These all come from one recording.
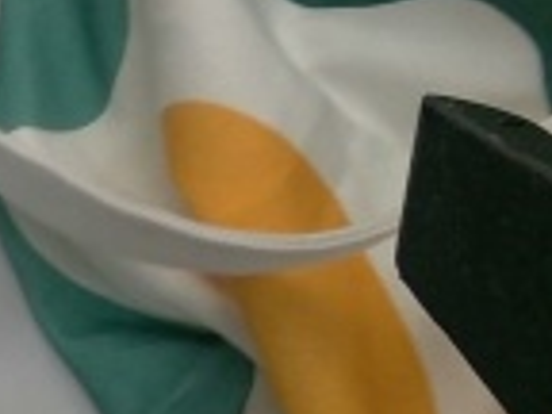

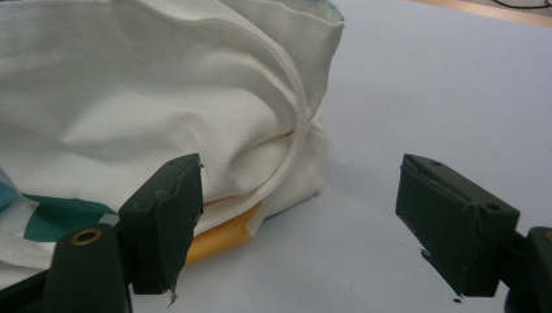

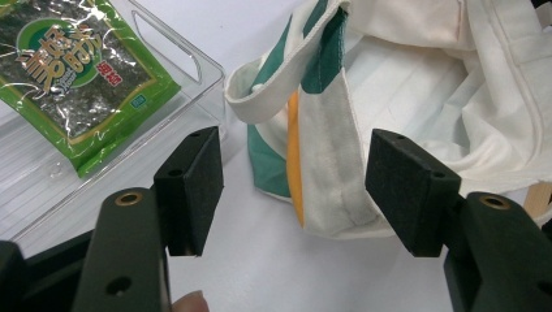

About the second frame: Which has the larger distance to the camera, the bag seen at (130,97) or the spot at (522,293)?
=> Of the two, the bag seen at (130,97) and the spot at (522,293), the farther is the bag seen at (130,97).
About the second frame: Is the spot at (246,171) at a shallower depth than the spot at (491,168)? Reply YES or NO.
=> YES
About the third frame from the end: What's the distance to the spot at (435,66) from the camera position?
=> The spot at (435,66) sits 24.4cm from the camera.
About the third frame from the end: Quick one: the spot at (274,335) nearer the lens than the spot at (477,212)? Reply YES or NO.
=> NO
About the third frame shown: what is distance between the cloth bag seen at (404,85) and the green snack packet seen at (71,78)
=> The real-world distance between the cloth bag seen at (404,85) and the green snack packet seen at (71,78) is approximately 32.4cm.
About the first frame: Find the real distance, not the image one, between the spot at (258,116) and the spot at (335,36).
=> The distance separating the spot at (258,116) and the spot at (335,36) is roughly 6.8cm.
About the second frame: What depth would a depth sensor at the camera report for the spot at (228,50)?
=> The spot at (228,50) appears at a camera distance of 15.6cm.
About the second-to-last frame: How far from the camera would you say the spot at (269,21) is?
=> The spot at (269,21) has a depth from the camera of 15.6cm.
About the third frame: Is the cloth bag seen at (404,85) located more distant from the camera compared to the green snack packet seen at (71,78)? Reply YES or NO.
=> YES
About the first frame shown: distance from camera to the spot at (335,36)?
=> From where the picture was taken, the spot at (335,36) is about 25.5cm away.
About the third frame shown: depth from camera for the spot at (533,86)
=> Seen from the camera, the spot at (533,86) lies at a depth of 24.2cm.
